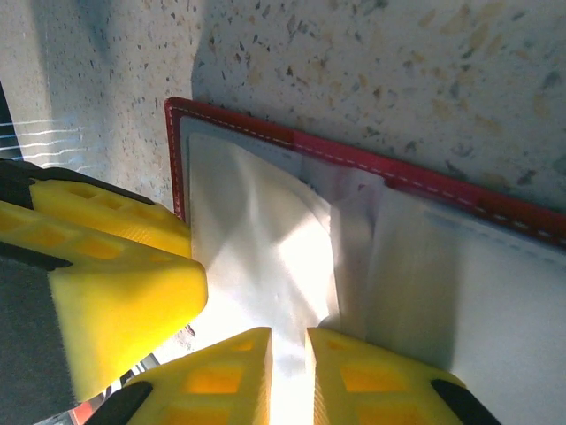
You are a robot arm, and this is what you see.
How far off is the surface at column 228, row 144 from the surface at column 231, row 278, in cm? approx 4.5 cm
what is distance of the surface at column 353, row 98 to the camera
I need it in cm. 7.1 cm.
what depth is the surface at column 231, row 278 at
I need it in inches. It's roughly 4.6 in from the lens.
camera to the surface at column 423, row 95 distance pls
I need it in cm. Around 6.0 cm.
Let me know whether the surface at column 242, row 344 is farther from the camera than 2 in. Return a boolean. true
